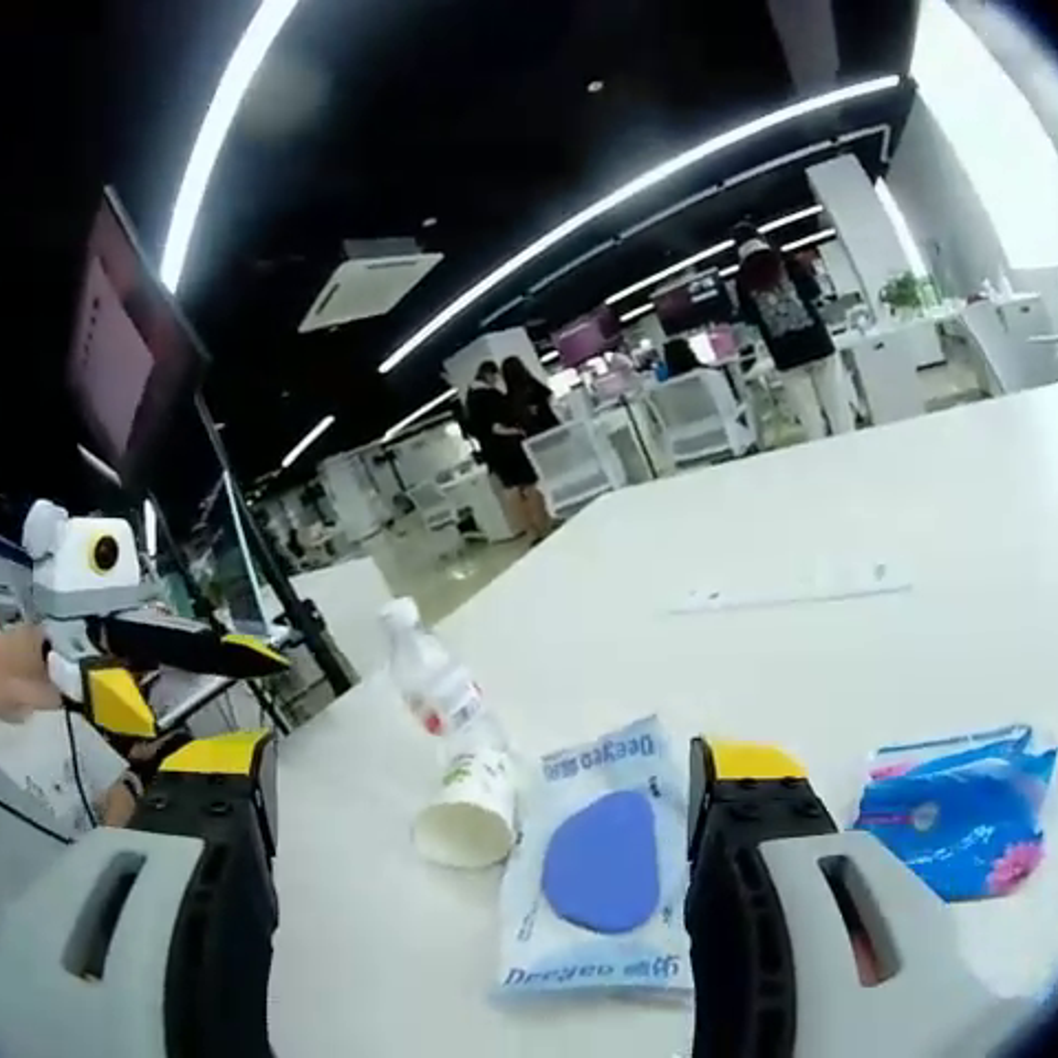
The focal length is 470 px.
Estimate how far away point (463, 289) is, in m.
4.386
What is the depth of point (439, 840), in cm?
28.0
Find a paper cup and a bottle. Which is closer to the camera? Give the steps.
Paper cup: at (463, 827), depth ≈ 27.7 cm
Bottle: at (439, 688), depth ≈ 36.2 cm
Compare the depths: 27.7 < 36.2
Closer: paper cup
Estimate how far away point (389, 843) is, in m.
0.335
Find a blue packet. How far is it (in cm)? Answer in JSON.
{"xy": [600, 772], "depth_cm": 30.8}
